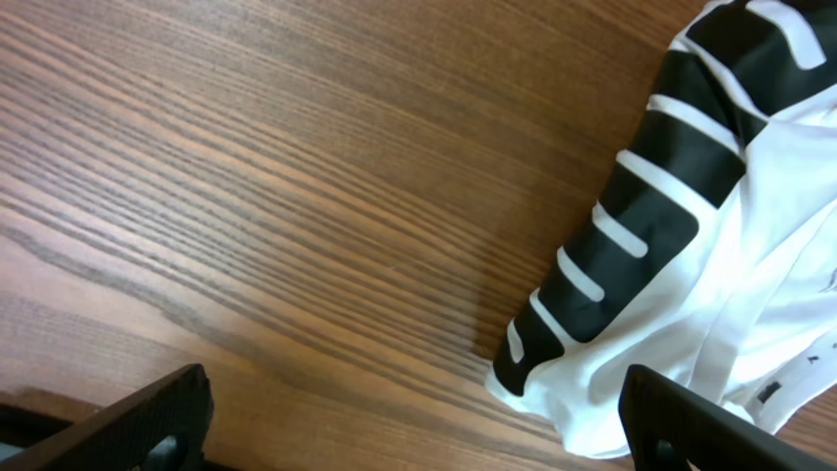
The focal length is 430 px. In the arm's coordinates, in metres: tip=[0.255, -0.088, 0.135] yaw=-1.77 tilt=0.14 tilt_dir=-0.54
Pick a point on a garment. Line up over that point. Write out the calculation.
Garment: pixel (687, 289)
Going straight down, the gripper lands at: (405, 212)
Offset right in the image ≈ 0.127 m
Offset up in the image ≈ -0.020 m
Image right, in the arm's axes = (cos(yaw), sin(yaw)) = (cos(-1.77), sin(-1.77)) = (-0.198, -0.980)
Image up, in the arm's axes = (-sin(yaw), cos(yaw)) = (0.980, -0.198)
Move = offset right × image right + offset up × image up = 0.127 × (-0.198, -0.980) + (-0.020) × (0.980, -0.198) = (-0.045, -0.120) m
Goal = tip + move = (0.255, -0.088) + (-0.045, -0.120) = (0.210, -0.208) m
Distance to move = √((-0.045)² + (-0.120)²) = 0.128 m
Already lined up (within 0.02 m)? 0.128 ≥ 0.02, so no
